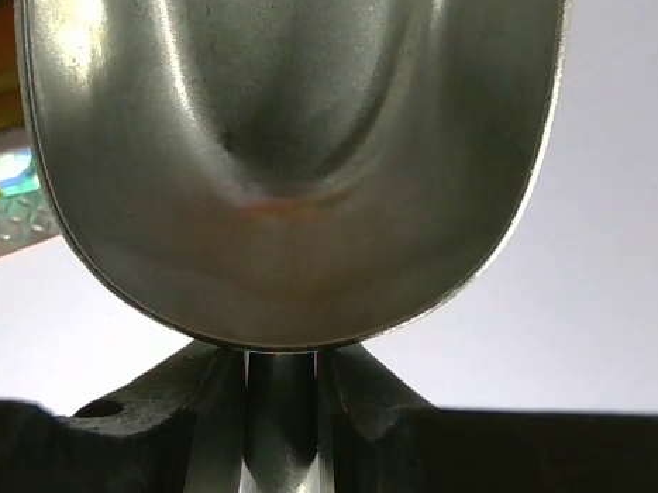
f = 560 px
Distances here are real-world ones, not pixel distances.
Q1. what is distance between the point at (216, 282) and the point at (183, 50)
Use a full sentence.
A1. The segment joining the point at (216, 282) and the point at (183, 50) has a length of 0.046 m.

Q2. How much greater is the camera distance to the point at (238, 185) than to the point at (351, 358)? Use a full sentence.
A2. The difference in camera distance, the point at (238, 185) minus the point at (351, 358), is 0.024 m.

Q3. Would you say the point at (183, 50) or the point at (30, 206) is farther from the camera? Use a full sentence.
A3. Measured from the camera, the farther of the point at (183, 50) and the point at (30, 206) is the point at (30, 206).

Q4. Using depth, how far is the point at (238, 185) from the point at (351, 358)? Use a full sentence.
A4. Measured in 3D, the distance from the point at (238, 185) to the point at (351, 358) is 0.045 m.

